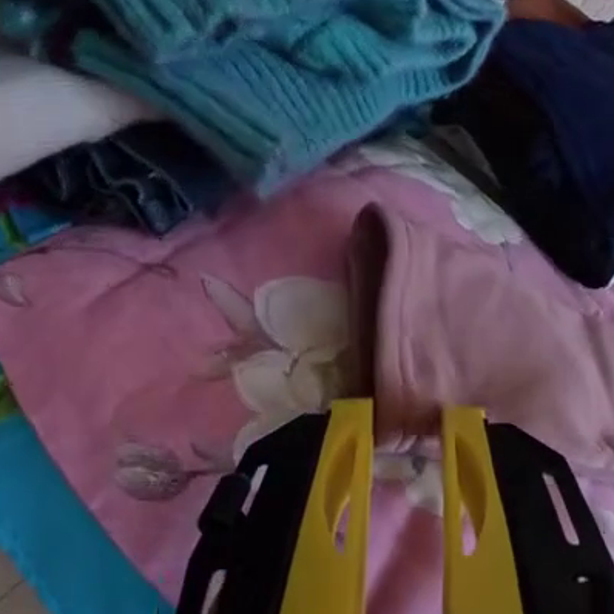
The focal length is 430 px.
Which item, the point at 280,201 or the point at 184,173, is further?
the point at 280,201

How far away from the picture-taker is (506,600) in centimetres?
5.5

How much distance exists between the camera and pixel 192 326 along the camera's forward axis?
7.71 inches

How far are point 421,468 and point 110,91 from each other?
21.6 centimetres

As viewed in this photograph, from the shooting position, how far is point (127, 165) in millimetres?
203

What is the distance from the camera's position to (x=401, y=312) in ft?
0.669

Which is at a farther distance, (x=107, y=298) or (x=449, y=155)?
(x=449, y=155)

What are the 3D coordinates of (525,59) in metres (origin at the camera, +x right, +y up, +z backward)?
(0.171, 0.225, -0.317)

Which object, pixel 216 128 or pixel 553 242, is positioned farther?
pixel 553 242

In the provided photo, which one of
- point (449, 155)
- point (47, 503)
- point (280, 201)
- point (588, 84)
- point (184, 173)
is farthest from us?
point (449, 155)

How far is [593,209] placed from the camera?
0.329 meters

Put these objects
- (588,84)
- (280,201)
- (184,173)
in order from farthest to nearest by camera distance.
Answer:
(588,84), (280,201), (184,173)

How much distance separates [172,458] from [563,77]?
40.5 cm

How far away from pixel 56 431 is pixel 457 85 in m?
0.334

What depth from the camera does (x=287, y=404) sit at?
0.594 feet

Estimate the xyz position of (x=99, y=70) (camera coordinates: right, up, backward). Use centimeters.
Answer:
(-9.0, 10.1, -16.5)

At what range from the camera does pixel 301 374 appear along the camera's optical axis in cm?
19.2

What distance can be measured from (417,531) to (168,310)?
0.485 ft

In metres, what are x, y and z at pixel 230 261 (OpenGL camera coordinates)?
(-0.039, 0.024, -0.224)

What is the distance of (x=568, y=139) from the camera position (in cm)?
31.5

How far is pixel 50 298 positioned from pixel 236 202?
4.53 inches

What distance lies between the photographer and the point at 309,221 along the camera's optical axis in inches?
10.17

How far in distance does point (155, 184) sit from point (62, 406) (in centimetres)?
10.6
